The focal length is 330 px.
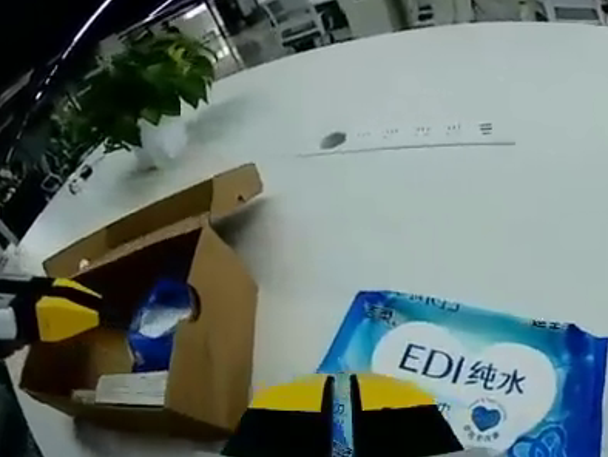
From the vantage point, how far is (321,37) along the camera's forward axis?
9.491 feet

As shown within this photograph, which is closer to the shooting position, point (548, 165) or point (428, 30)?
point (548, 165)

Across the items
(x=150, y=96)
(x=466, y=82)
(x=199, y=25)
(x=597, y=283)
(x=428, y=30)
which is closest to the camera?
(x=597, y=283)

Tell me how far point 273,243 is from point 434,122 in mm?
261

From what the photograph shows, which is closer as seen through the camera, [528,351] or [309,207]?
[528,351]

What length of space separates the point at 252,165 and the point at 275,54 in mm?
4172

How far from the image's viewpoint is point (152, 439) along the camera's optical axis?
24.0cm

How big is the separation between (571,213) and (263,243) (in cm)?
32.0

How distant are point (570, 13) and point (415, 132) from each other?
2.181 metres

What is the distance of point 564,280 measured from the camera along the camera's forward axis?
189mm

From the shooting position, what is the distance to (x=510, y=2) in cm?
170.6

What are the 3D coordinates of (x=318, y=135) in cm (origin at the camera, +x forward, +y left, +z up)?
(48.7, -2.1, 14.4)

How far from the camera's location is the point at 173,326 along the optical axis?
241 millimetres

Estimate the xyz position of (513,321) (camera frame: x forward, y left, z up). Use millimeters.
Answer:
(158, -122, -56)

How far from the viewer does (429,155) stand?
351 millimetres

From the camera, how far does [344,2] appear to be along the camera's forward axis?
241.7 centimetres

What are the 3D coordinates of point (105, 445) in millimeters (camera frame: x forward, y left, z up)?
(250, 229, -235)

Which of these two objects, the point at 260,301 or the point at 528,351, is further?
the point at 260,301

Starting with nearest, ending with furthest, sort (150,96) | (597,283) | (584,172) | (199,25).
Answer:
(597,283), (584,172), (150,96), (199,25)

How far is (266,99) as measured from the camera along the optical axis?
0.720 metres

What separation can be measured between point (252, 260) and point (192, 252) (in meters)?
0.083

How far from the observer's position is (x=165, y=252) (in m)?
0.286

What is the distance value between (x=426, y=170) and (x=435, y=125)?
3.76 inches
